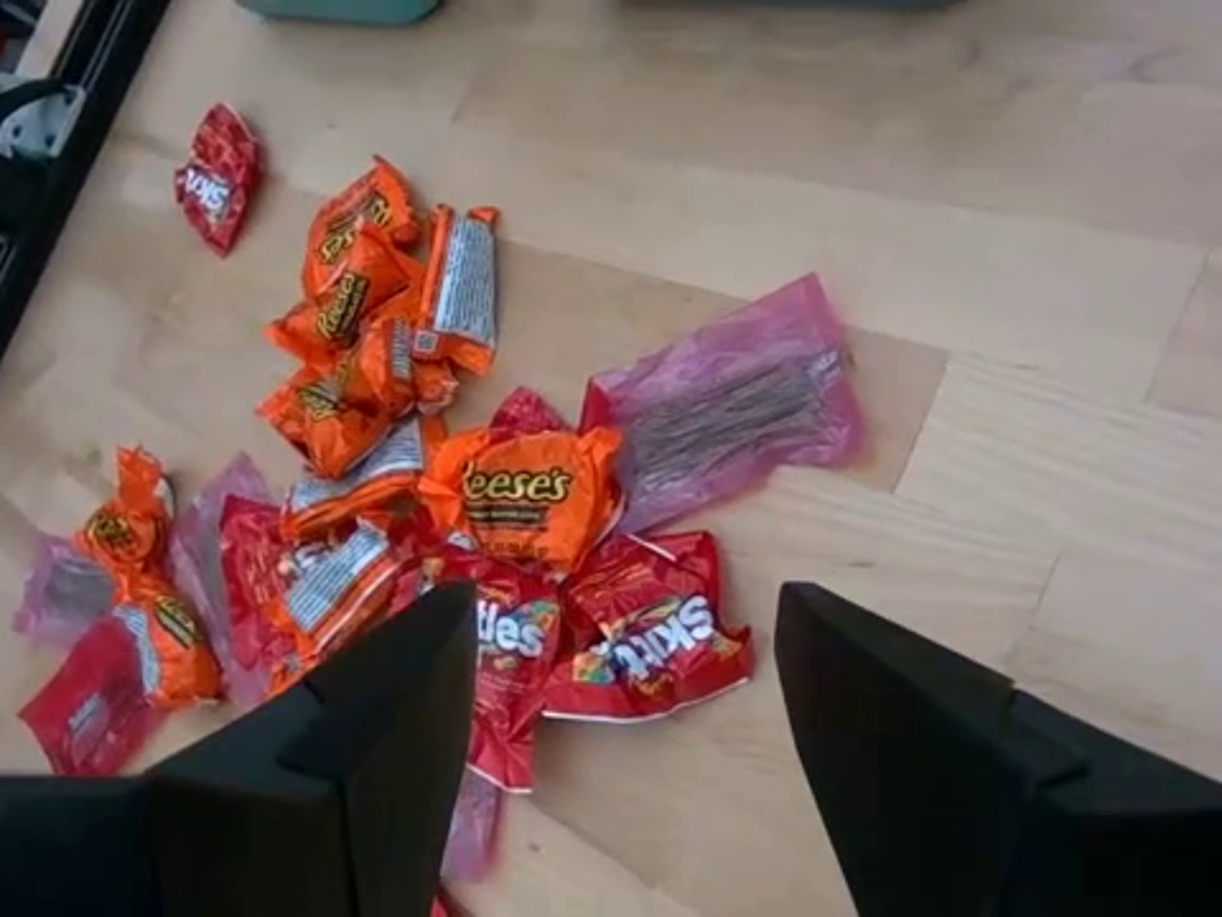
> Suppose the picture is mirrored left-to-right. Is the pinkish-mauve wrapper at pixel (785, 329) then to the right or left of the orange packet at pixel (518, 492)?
left
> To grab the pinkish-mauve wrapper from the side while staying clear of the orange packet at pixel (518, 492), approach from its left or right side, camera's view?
right
